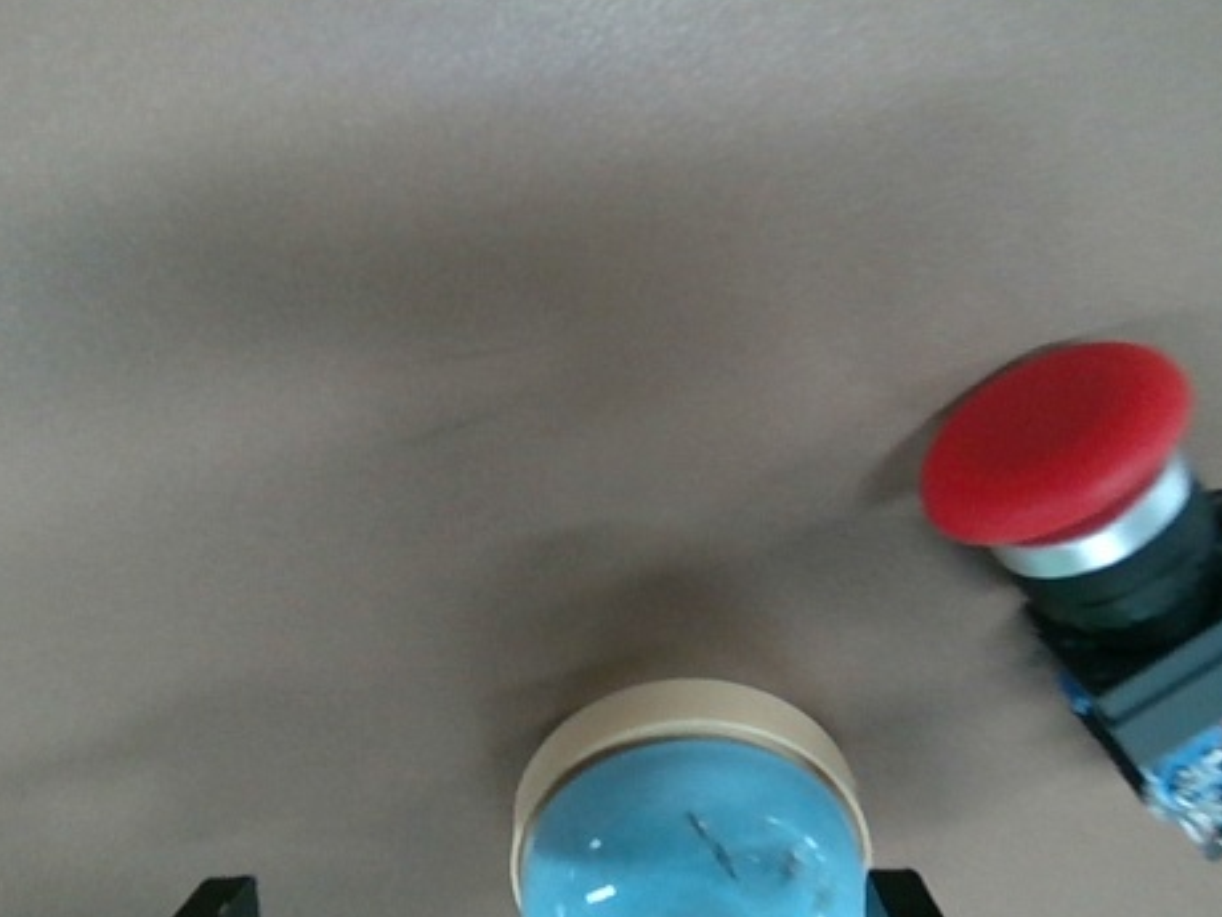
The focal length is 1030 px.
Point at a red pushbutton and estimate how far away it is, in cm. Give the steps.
Location: (1058, 445)
Edge pixels: (927, 511), (1188, 380)
Size in the image = sqrt((1188 - 927)**2 + (511 - 380)**2) = 292 px
True size ~ 3.7 cm
Depth = focal length * true size / size in the image = 1030 * 3.7 / 292 = 13.1 cm
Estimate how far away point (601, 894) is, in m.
0.160
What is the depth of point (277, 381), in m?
0.158
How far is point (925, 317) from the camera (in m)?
0.156
